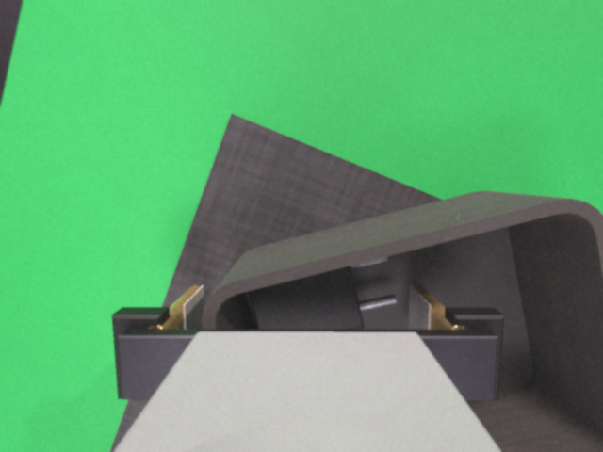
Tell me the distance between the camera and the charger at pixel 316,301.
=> 5.6 in
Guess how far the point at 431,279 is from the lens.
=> 6.6 in
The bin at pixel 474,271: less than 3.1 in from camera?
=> no
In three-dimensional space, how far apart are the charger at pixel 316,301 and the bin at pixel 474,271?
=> 3.0 in
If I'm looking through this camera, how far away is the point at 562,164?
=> 6.4 in
